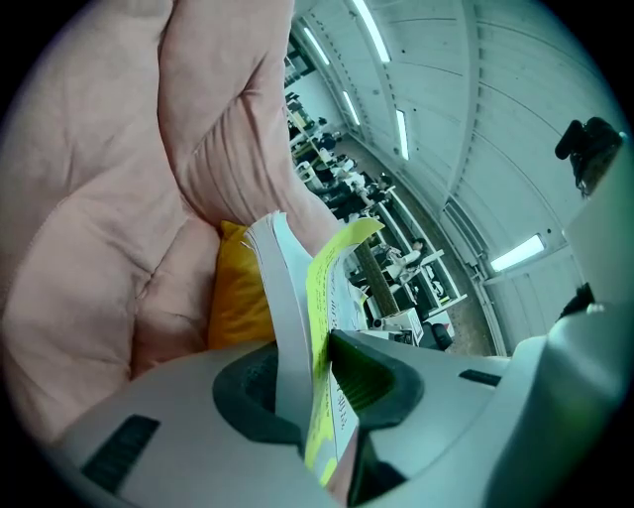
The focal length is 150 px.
Question: The point at (185, 256) closer than 42 cm to the lens? Yes or no?
Answer: yes

Question: Report the point-to-point distance between the point at (184, 321) and the point at (437, 257). In cm, please. Leave out the unit.
Answer: 350.0

Question: So how far away from us is the point at (276, 200) in this picture? In cm, please. Leave out the unit.
Answer: 24.0

Question: what depth is the point at (265, 124) at
In cm, please. Leave out the unit.
Answer: 17.2

Question: Need to know the nearer one: the point at (437, 257) or the point at (446, 246).
Answer: point at (437, 257)

Question: The point at (265, 124) from the point at (446, 246), distance? In cm, please. Leave out the unit.
Answer: 426.3

Question: Please report the distance between the lens and the point at (184, 321). In cm, please. Leave out the unit.
Answer: 15.4

